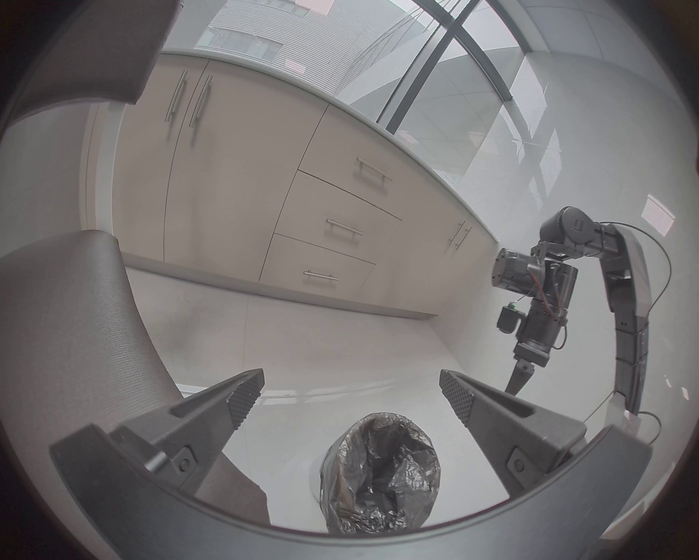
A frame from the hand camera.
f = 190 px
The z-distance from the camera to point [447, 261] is 99.8 centimetres.
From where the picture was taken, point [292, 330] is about 74.9 centimetres away.
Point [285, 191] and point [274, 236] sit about 16.0 centimetres from each other.
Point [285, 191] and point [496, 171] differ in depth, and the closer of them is point [285, 191].
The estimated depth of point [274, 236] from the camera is 61.7 centimetres.
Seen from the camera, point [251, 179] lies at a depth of 48.2 centimetres.
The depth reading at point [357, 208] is 65.2 centimetres.
